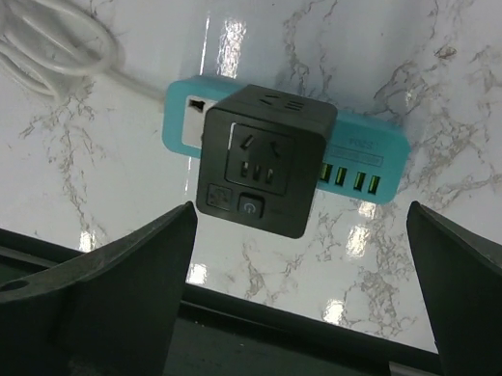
Prompt: Reading the photo left to right like a line of English text, do you come to the teal socket strip before or after the photo's centre?
A) after
B) before
Response: A

Prompt: For an observer opposite the camera and looking at it, does the teal socket strip appear to the left of the black cube plug?
A) yes
B) no
Response: A

